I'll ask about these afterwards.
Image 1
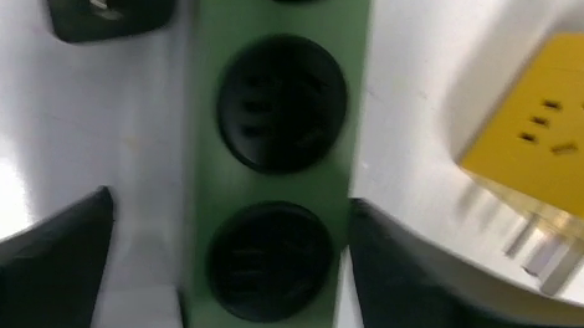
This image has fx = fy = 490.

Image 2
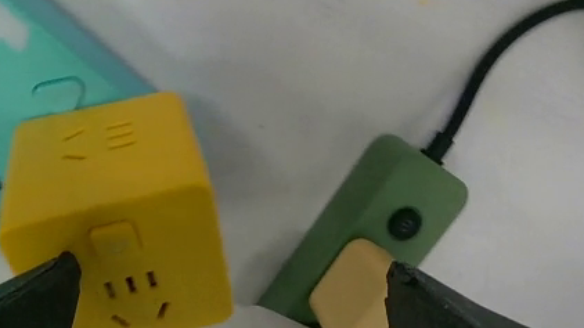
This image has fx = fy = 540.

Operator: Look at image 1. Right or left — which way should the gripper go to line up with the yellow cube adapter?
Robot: Right.
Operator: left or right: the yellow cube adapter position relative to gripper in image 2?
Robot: Left.
